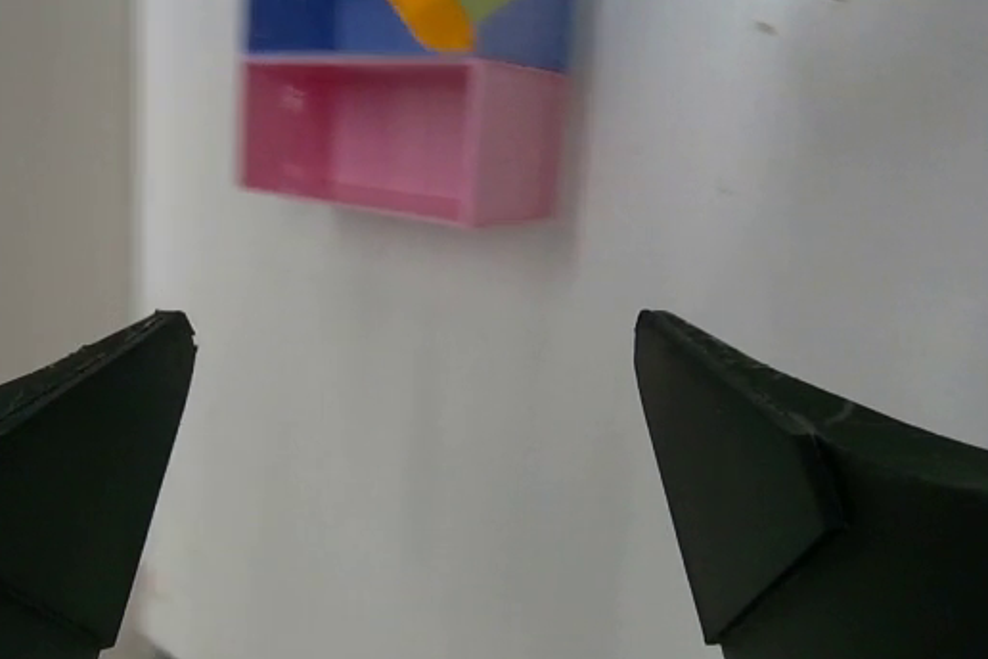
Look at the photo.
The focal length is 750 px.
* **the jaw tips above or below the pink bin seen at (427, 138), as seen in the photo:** below
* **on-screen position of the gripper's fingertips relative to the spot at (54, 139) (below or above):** below
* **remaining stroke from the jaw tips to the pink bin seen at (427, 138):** 23.7 centimeters
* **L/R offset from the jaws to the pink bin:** right: 0.2 centimeters
